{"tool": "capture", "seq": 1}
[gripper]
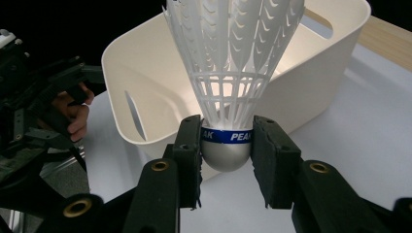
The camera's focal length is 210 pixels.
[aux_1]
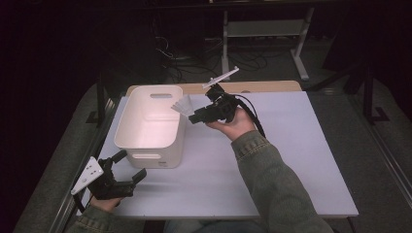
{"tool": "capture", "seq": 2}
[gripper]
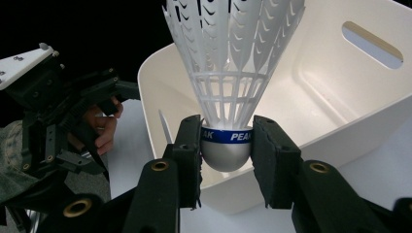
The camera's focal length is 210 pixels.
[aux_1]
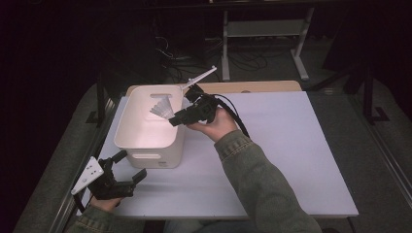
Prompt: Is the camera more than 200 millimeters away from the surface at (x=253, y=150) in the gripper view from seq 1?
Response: no

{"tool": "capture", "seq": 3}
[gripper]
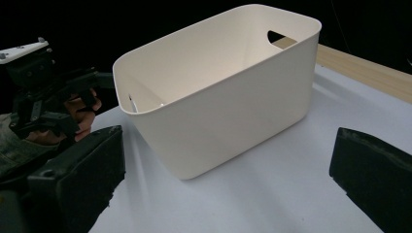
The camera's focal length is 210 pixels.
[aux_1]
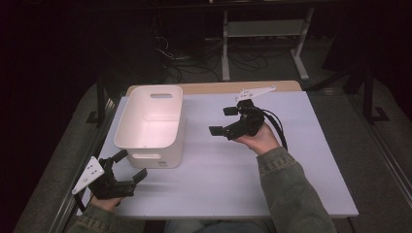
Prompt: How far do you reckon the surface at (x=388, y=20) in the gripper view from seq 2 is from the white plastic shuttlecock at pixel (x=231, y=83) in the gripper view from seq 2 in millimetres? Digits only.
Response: 233

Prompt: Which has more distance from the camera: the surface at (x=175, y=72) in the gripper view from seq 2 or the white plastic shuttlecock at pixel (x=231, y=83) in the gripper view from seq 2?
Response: surface at (x=175, y=72) in the gripper view from seq 2

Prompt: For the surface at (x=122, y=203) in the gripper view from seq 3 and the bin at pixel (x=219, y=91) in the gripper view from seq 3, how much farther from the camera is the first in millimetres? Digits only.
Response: 90

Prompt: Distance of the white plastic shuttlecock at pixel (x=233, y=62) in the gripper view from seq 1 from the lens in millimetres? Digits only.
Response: 70

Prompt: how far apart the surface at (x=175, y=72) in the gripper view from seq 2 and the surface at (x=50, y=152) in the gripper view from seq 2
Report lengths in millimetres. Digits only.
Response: 165

